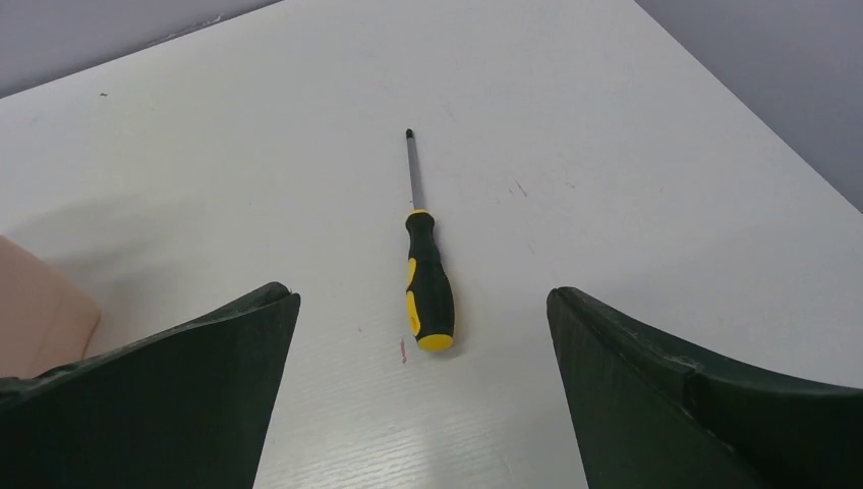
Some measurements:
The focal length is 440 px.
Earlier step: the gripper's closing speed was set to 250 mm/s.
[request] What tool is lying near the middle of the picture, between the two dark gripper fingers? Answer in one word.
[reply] Screwdriver
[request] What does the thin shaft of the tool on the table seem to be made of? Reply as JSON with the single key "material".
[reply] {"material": "metal"}
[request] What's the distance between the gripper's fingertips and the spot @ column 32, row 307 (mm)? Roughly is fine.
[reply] Approximately 290 millimetres.
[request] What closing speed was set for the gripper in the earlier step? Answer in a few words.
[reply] 250 mm/s
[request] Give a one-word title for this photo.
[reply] Workbench
